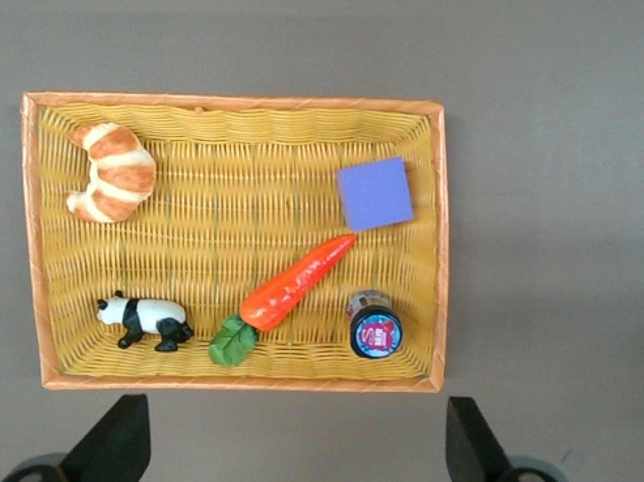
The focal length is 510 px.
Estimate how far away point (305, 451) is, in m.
0.57
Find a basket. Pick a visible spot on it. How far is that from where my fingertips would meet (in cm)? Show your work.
Where the fingertips would meet: at (297, 426), depth ≈ 16.4 cm
Basket: at (244, 197), depth ≈ 53.6 cm
Forward = object depth − fingertip depth = 53.6 − 16.4 = 37.2 cm
Right of the fingertips ≈ -7.9 cm
Down from the fingertips ≈ -10.2 cm
Distance = √(forward² + right² + down²) = √(37.2² + (-7.9)² + (-10.2)²) = 39.4 cm
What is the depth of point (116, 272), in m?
0.54
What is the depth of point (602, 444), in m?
0.58
